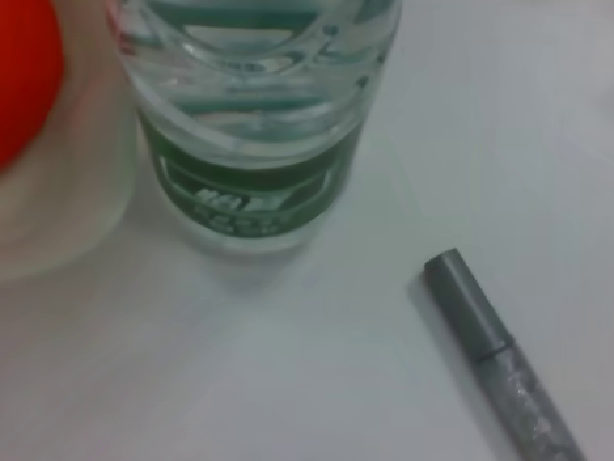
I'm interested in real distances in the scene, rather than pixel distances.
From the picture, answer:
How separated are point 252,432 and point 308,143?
4.05 inches

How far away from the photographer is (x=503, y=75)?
0.278m

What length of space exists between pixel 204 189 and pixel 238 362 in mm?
69

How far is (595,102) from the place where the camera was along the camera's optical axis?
0.277 metres

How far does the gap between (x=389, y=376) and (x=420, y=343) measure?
0.046 feet

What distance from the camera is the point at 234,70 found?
0.145 m

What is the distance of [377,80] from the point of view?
0.568 ft

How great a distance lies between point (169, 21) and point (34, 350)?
0.135 m

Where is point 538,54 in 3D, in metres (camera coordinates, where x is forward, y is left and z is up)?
(0.281, -0.081, 0.062)

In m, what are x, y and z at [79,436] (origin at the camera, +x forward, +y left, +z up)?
(0.232, 0.066, -0.060)

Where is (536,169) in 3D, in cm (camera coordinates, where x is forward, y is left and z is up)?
(26.8, -7.6, 2.0)

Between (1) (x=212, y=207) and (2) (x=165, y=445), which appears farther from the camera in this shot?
(2) (x=165, y=445)

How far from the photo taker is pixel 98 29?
0.850 ft

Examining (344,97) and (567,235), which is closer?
(344,97)

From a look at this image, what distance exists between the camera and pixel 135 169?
254mm

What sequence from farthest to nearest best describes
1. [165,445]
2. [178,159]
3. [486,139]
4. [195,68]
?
[486,139] → [165,445] → [178,159] → [195,68]

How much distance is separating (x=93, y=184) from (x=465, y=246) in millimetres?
119

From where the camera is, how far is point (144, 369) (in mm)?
239

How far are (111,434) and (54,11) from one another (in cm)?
13.3

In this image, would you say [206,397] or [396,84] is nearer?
[206,397]

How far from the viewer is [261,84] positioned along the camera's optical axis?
0.148 metres

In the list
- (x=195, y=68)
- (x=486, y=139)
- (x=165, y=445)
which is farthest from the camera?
(x=486, y=139)

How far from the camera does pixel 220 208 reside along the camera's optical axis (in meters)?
0.204
